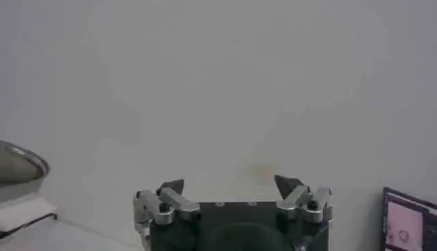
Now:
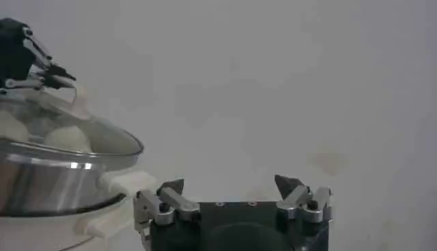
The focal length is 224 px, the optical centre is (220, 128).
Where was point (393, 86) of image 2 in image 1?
[314, 101]
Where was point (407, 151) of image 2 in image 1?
[329, 159]
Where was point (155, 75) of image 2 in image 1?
[85, 90]
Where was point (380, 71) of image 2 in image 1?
[302, 86]
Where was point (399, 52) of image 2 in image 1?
[316, 70]
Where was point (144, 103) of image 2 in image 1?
[73, 120]
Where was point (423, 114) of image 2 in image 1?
[339, 126]
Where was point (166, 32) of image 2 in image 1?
[97, 46]
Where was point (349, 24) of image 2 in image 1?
[272, 44]
